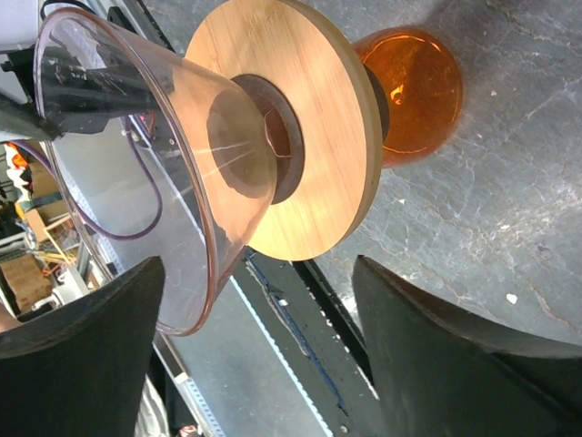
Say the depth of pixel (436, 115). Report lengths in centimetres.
26 cm
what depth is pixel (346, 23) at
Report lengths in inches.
11 in
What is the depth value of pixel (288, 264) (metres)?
0.43 m
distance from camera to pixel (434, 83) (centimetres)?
25 cm
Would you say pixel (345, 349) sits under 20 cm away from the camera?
no
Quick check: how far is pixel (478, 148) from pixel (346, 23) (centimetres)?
13 cm
